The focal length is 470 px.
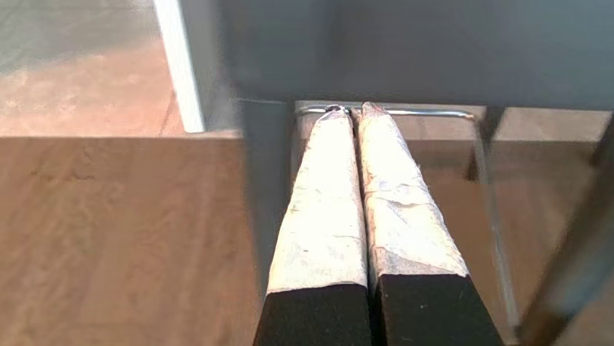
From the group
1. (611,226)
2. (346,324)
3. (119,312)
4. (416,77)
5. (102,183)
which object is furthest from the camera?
(102,183)

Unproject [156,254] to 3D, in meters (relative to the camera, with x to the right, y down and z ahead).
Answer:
(-0.272, 0.147, 0.866)

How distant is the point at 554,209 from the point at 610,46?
733mm

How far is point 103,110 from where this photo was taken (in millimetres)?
1133

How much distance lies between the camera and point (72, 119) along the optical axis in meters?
1.106

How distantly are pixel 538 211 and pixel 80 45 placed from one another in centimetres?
124.8

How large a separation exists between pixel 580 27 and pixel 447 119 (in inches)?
33.64

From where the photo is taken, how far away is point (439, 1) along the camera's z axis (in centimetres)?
27.7

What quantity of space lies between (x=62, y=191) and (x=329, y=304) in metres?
1.019

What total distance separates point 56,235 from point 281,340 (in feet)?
3.111

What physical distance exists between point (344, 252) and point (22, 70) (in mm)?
1413

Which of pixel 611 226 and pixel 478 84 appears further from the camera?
pixel 611 226

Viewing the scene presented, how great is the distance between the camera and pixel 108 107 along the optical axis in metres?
1.141

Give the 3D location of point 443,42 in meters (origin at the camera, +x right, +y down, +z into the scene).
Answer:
(0.088, -0.083, 0.299)

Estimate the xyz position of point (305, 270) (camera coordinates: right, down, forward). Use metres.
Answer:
(0.000, 0.016, 0.080)

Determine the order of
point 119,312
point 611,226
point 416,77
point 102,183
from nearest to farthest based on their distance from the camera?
point 416,77
point 611,226
point 119,312
point 102,183

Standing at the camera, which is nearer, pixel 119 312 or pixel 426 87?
pixel 426 87

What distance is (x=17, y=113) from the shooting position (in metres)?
1.121

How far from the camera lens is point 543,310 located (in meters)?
0.565

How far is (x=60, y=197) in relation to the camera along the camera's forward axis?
0.952 metres

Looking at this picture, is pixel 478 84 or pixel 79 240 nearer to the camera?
pixel 478 84

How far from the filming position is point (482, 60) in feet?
1.007

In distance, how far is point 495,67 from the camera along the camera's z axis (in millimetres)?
311
